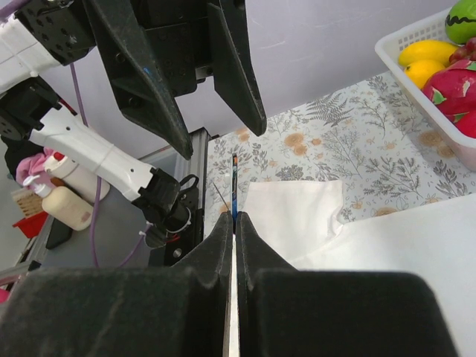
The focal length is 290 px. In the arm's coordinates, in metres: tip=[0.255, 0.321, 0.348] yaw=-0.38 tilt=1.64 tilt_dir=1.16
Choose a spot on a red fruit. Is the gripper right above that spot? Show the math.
Red fruit: at (463, 124)
Where the gripper would land: below the picture
Offset right in the picture ~ 0.252 m
Offset up in the picture ~ 0.264 m
Picture right, in the arm's axes = (cos(yaw), sin(yaw)) = (cos(-0.38), sin(-0.38)) = (0.929, -0.371)
Picture up, in the arm's axes = (-sin(yaw), cos(yaw)) = (0.371, 0.929)
Move = offset right * picture right + offset up * picture up = 0.252 * (0.929, -0.371) + 0.264 * (0.371, 0.929) = (0.332, 0.152) m
New position = tip + move = (0.255, 0.321) + (0.332, 0.152) = (0.587, 0.473) m
Length of the move = sqrt(0.332**2 + 0.152**2) = 0.365 m
Lined up (within 0.02 m)? 0.365 >= 0.02, so no
